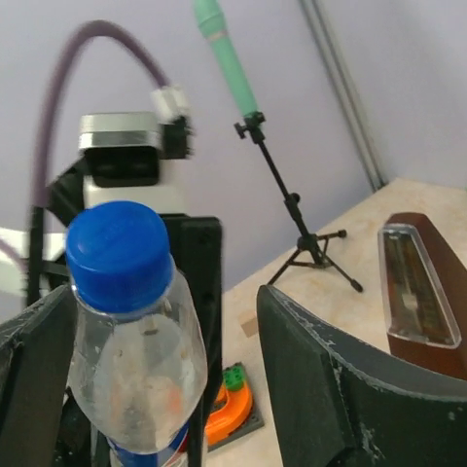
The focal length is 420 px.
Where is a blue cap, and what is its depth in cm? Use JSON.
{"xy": [117, 247], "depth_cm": 11.8}
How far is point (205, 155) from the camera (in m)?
0.860
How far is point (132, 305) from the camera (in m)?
0.121
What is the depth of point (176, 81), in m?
0.810
